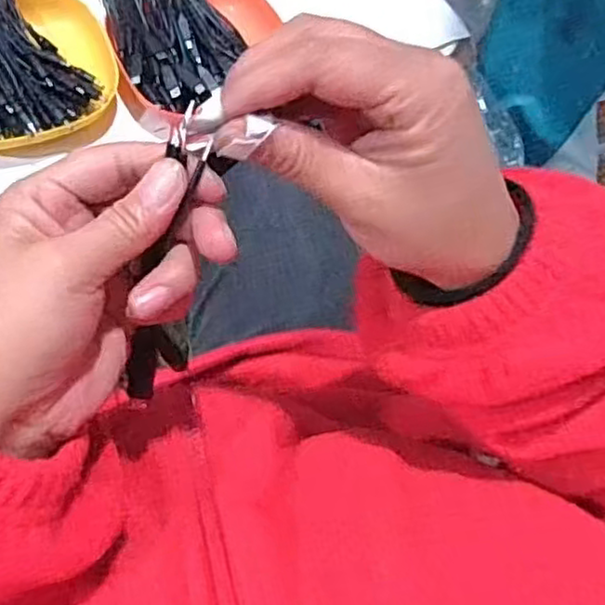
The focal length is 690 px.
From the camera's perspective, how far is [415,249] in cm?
25.9

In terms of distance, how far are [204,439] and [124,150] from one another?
0.533ft

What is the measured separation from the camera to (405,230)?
0.255 m

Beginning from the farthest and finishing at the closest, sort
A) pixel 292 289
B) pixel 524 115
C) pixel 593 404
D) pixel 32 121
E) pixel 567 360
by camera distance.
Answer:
1. pixel 524 115
2. pixel 292 289
3. pixel 32 121
4. pixel 593 404
5. pixel 567 360

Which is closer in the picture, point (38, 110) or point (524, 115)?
point (38, 110)

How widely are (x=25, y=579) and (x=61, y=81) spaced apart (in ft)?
1.177

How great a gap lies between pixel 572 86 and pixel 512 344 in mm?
701

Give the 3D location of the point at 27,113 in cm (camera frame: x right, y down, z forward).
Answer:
(-19.5, -13.4, 45.4)

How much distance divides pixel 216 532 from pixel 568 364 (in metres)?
0.152

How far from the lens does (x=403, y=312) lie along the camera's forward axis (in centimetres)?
31.0

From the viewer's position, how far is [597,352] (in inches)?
10.91

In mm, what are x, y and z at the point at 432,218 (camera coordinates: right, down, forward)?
(43, -31, 252)

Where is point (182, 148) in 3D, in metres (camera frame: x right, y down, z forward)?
(-0.044, -0.057, 0.243)

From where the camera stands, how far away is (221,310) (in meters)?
0.559

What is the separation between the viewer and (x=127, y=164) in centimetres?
24.8

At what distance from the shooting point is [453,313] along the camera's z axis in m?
0.288

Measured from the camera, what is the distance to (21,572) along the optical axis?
234mm

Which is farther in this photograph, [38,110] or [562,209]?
[38,110]

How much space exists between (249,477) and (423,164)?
6.68 inches

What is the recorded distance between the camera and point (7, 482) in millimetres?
227

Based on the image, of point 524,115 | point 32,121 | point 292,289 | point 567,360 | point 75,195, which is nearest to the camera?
point 75,195

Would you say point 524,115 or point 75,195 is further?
point 524,115
